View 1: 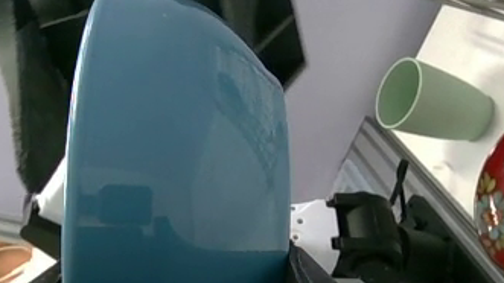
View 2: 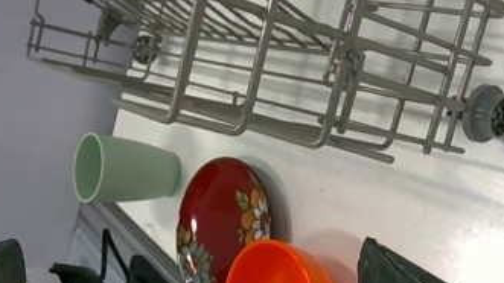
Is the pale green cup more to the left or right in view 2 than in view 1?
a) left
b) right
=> a
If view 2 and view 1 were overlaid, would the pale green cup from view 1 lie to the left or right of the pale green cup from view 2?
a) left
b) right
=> b
